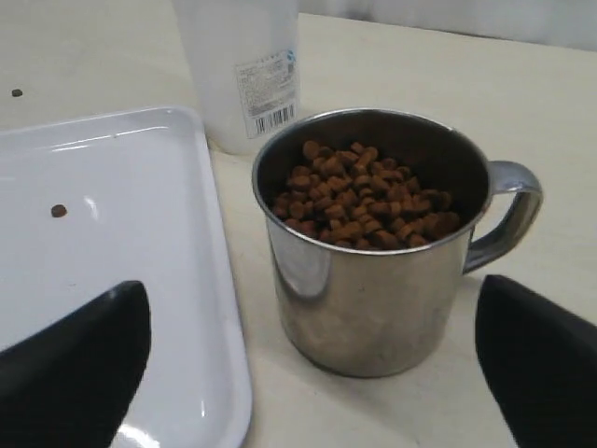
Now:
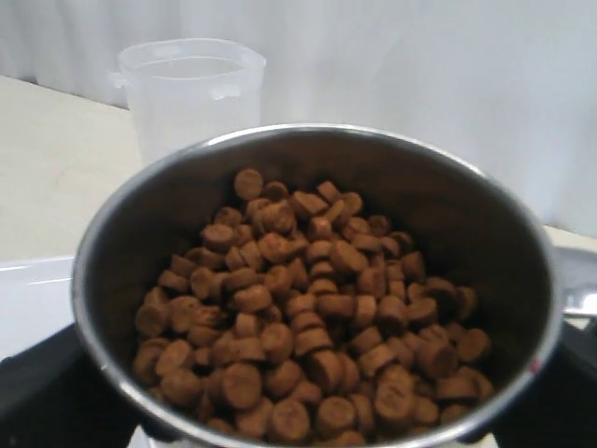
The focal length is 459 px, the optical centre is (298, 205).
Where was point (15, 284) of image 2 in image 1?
[45, 141]
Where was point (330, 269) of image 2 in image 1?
moved
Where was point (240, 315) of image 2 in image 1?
moved
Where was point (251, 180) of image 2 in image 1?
moved
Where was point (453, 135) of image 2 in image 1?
out of view
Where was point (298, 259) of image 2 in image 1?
moved
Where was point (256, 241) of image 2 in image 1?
moved
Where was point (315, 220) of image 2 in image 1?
moved
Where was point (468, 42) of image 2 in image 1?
out of view
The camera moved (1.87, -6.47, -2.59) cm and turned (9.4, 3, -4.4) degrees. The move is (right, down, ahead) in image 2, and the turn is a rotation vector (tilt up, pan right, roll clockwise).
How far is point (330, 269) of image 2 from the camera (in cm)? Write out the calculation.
In image 1: it moved, so can't triangulate
Depth by eye ≈ 9.9 cm
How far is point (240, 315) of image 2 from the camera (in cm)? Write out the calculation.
In image 1: it moved, so can't triangulate
Depth by eye ≈ 9.0 cm
